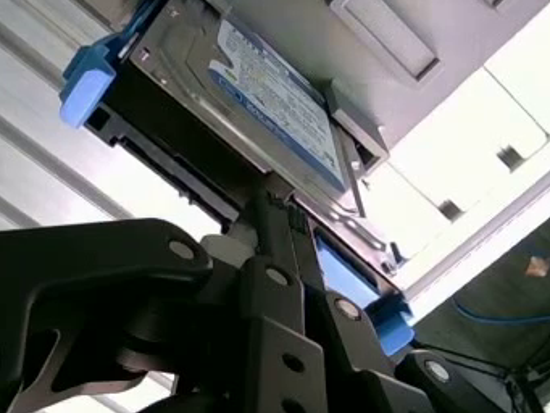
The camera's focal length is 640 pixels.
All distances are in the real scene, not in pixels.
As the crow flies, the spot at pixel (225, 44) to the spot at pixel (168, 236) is 13.5 centimeters.
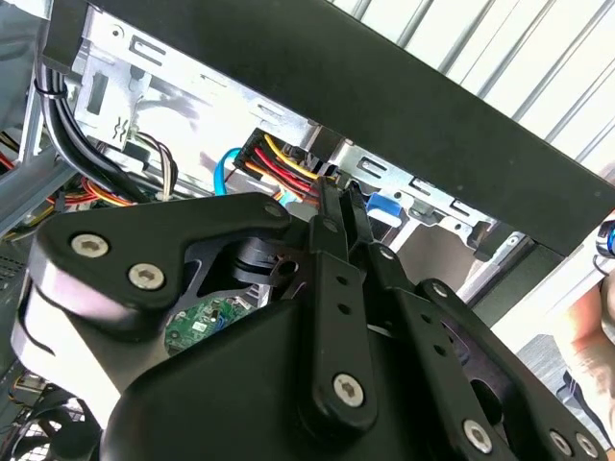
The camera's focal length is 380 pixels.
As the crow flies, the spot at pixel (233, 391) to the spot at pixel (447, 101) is 12.1 centimeters.
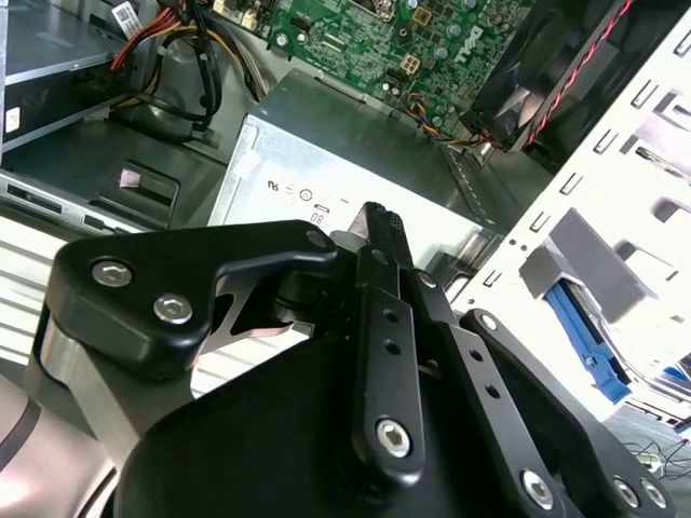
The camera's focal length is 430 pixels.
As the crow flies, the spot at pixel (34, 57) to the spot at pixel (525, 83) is 26.4 centimeters.
